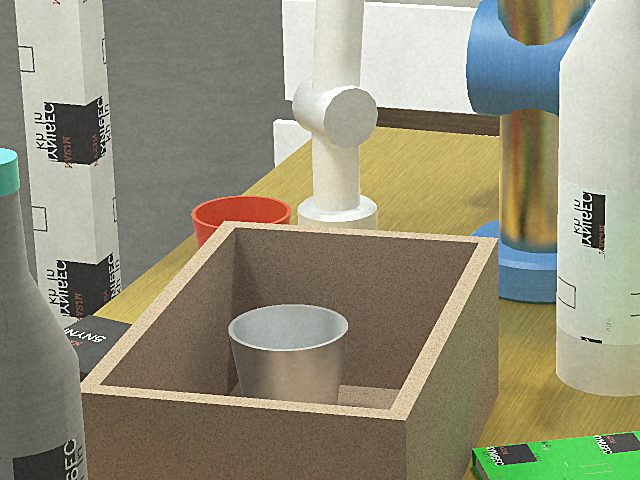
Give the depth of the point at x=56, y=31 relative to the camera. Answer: Close to 2.92 metres.
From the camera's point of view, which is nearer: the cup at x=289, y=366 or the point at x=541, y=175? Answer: Pretty sure it's the cup at x=289, y=366.
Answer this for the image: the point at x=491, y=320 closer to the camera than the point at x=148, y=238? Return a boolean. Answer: true
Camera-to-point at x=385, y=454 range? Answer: Roughly 1.16 metres.
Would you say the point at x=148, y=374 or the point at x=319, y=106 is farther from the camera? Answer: Farther: the point at x=319, y=106
